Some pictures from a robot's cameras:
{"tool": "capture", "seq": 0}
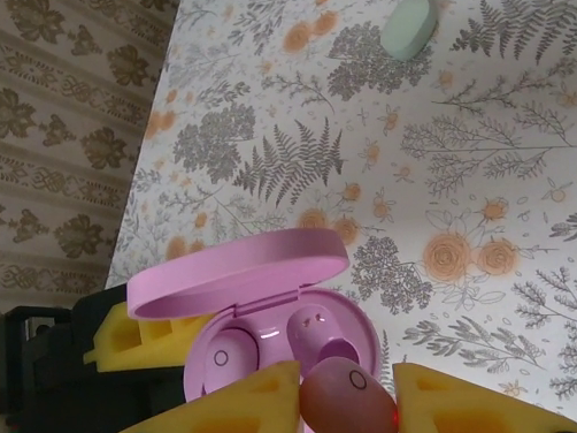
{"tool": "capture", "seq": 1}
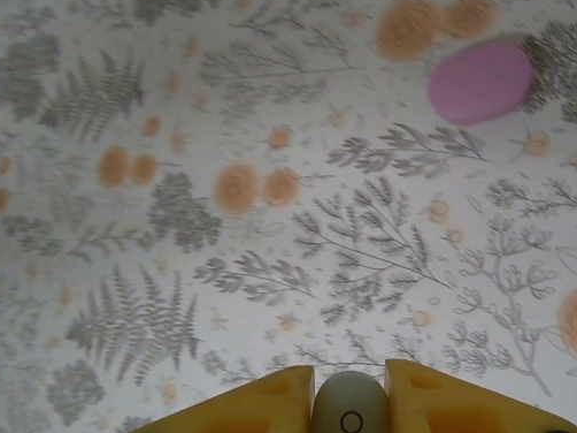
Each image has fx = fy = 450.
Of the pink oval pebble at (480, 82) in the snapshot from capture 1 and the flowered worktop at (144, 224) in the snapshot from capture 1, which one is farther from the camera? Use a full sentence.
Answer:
Of the flowered worktop at (144, 224) in the snapshot from capture 1 and the pink oval pebble at (480, 82) in the snapshot from capture 1, the more remote from the camera is the flowered worktop.
